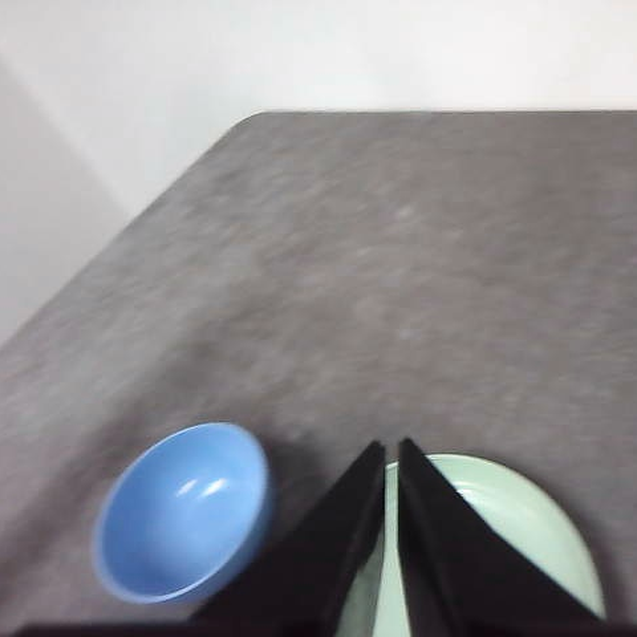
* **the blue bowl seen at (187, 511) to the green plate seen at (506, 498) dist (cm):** 26
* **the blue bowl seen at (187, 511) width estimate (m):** 0.13
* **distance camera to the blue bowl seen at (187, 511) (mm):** 485
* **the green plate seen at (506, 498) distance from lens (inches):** 16
